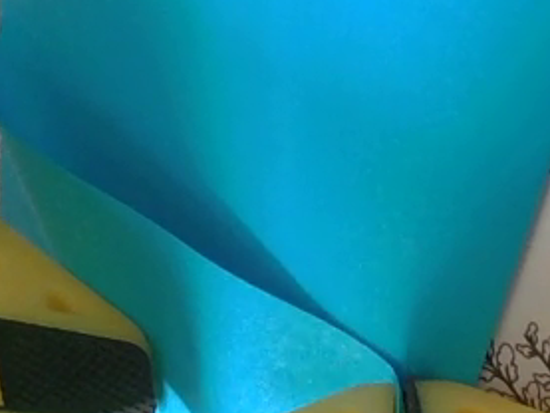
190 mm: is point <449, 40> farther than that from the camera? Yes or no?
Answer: No.
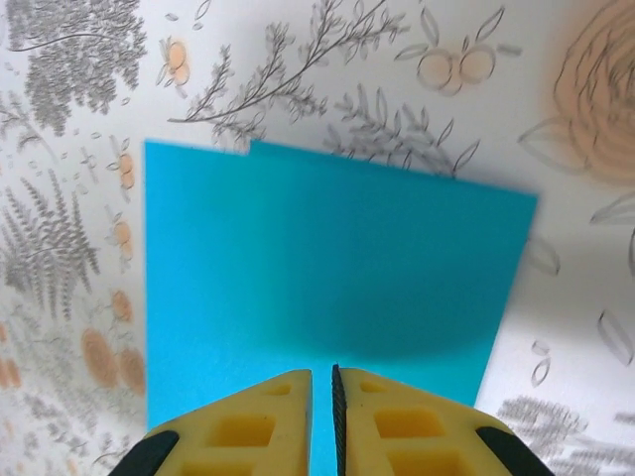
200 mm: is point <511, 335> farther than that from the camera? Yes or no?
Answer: No.
